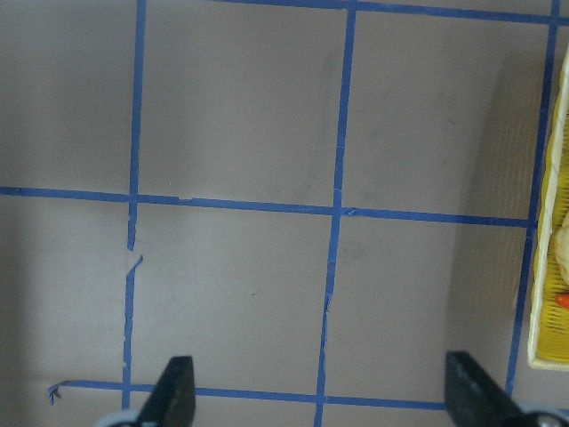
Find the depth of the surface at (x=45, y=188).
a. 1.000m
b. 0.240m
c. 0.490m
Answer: c.
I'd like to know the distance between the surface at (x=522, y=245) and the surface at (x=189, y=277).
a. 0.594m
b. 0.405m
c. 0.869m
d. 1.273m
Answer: b.
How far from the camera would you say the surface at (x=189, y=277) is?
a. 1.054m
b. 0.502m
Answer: b.
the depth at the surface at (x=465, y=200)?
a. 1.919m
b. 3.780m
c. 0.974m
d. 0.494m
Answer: d.
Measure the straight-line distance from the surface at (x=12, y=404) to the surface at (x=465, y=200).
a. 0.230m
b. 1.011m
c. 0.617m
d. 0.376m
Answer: c.
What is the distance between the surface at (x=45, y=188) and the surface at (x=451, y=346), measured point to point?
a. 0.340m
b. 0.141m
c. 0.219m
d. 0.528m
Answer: d.
